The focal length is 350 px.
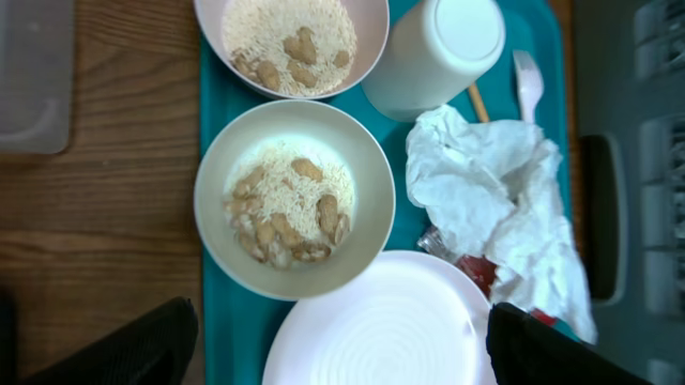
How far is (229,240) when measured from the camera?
0.220 metres

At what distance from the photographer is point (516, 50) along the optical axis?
311 mm

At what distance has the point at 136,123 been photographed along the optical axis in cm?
22.8

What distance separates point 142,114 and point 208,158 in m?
0.078

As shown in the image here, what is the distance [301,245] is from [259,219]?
0.034 metres

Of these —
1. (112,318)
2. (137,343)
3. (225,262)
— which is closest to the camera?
(137,343)

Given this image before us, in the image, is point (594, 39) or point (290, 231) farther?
point (594, 39)

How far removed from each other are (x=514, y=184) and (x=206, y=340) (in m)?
0.250

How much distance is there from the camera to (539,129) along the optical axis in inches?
12.04

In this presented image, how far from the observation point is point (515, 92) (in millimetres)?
309

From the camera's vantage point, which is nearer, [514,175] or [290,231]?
[290,231]

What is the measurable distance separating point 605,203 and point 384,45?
0.836ft

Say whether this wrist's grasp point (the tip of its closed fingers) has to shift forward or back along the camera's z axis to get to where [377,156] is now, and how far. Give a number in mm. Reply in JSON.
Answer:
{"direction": "forward", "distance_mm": 125}

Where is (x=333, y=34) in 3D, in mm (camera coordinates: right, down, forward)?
(-7, -115, 249)

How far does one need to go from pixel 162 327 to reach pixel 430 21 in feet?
0.645

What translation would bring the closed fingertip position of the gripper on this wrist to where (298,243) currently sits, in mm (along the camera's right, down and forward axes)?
(-30, 0, 144)

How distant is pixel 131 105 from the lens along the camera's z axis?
0.228 metres

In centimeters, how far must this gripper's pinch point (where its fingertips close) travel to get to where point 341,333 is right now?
17.4

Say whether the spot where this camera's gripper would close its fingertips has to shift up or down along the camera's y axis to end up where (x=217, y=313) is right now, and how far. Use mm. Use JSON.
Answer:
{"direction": "down", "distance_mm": 45}

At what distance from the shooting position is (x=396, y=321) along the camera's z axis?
0.267m

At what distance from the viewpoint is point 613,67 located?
12.02 inches

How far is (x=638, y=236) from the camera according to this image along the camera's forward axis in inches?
11.29

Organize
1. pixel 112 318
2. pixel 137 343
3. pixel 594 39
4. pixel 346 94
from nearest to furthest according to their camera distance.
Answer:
pixel 137 343
pixel 112 318
pixel 346 94
pixel 594 39

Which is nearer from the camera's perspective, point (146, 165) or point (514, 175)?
point (146, 165)

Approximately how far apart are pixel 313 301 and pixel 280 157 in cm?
10.1

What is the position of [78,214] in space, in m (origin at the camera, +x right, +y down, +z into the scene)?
(-0.167, 0.013, 0.217)

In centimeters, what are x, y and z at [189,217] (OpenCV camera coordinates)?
(-10.4, 1.6, 23.5)
